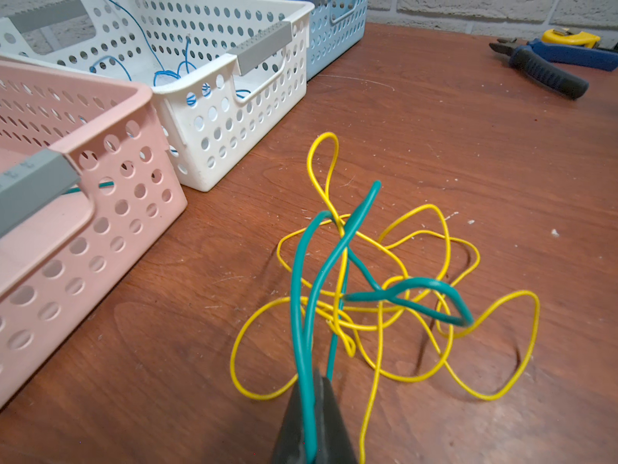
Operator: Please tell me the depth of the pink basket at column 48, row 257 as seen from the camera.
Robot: Roughly 125mm from the viewpoint.
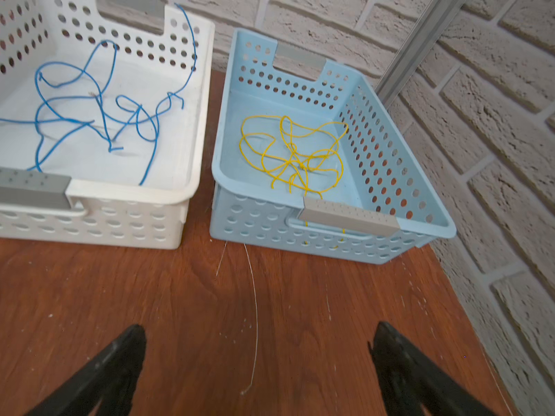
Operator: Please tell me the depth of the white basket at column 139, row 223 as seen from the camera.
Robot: Roughly 153mm from the viewpoint.
